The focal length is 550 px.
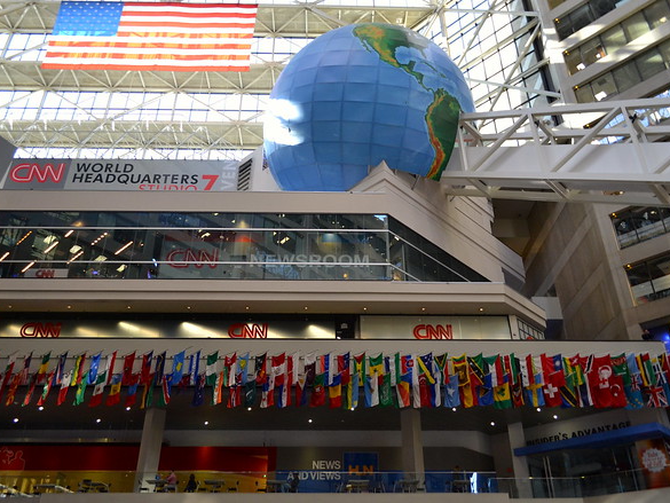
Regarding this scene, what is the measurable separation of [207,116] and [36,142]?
18693mm

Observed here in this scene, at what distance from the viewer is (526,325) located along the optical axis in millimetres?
25475

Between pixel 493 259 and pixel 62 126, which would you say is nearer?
pixel 493 259

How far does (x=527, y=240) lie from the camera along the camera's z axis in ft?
139

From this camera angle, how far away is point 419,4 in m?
51.4

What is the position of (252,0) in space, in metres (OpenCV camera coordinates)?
(-7.57, -23.01, 50.19)

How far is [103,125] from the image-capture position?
56.1 meters

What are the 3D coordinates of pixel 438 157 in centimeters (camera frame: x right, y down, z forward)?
(460, -419, 2440)

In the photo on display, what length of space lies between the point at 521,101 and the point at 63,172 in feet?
104

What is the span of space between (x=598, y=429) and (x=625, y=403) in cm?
360

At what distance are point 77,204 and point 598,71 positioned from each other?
30.8m

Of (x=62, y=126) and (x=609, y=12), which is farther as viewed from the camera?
(x=62, y=126)

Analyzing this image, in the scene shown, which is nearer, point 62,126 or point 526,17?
point 526,17

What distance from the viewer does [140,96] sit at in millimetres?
56645

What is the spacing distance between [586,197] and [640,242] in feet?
40.2

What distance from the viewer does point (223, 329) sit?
23.7 meters

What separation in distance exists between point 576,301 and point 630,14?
58.7ft

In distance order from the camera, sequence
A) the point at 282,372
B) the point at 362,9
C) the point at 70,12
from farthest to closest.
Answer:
the point at 362,9, the point at 70,12, the point at 282,372

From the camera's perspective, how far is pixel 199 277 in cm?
2266

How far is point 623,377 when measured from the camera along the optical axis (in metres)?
19.8

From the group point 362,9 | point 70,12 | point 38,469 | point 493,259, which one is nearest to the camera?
point 38,469

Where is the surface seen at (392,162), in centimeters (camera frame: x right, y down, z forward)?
(257, -401, 2454)

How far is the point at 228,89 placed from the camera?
184ft
